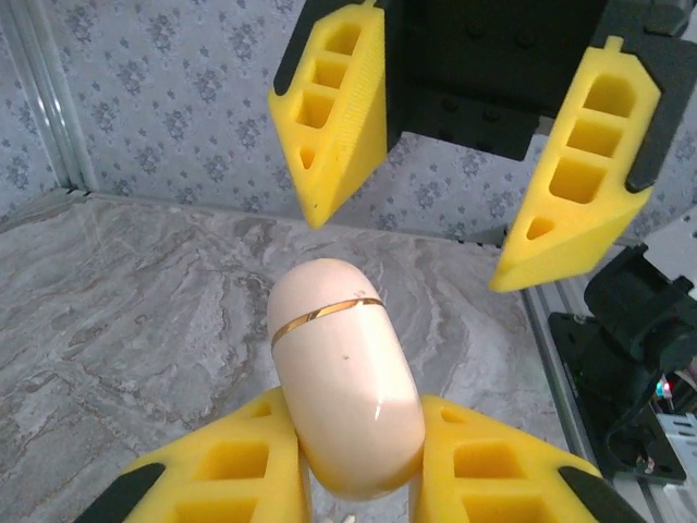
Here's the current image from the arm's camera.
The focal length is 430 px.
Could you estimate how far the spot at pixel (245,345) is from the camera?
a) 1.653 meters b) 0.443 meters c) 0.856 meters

b

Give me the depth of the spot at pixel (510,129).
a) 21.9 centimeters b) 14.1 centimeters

b

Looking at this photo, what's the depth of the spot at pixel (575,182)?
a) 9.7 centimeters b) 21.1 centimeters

a

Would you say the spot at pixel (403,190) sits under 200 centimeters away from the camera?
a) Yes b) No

a

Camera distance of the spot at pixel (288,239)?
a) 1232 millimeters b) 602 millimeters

b

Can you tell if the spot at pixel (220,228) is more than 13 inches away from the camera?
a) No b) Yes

b

